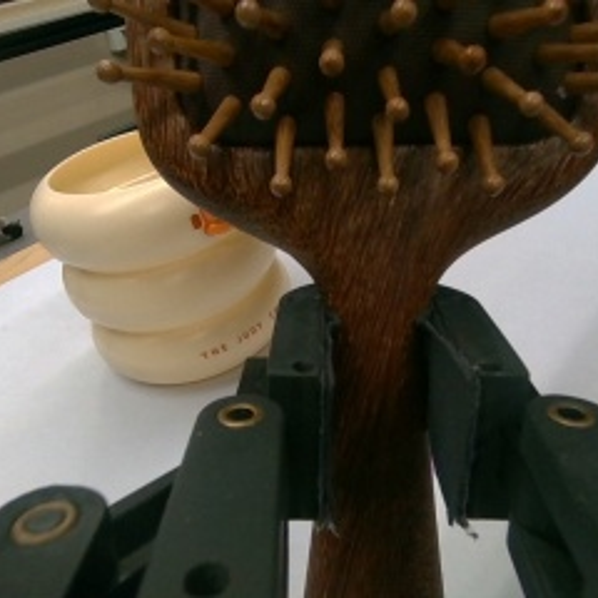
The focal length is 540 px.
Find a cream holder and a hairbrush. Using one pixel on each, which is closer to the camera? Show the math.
Cream holder: at (178, 282), depth ≈ 22.0 cm
Hairbrush: at (372, 128), depth ≈ 8.4 cm
Comparison: 8.4 < 22.0
Answer: hairbrush
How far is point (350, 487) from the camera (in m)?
0.088
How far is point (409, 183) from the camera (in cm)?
8.4
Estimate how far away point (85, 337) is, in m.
0.304
